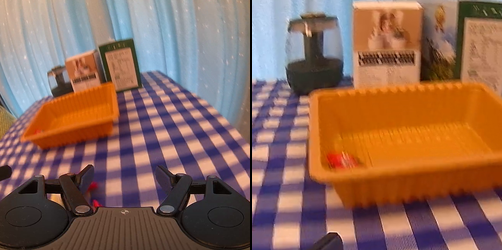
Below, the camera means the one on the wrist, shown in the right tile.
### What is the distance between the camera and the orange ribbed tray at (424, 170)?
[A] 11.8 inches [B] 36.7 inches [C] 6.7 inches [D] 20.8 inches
A

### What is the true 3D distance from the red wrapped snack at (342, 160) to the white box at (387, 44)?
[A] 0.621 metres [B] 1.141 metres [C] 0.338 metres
C

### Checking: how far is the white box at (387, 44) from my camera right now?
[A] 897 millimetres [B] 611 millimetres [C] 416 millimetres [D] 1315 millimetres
B

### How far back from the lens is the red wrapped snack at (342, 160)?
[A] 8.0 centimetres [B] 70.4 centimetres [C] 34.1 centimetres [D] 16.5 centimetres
C

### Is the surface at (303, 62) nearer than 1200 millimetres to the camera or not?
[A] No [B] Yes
B

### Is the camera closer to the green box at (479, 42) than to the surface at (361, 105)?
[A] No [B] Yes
A

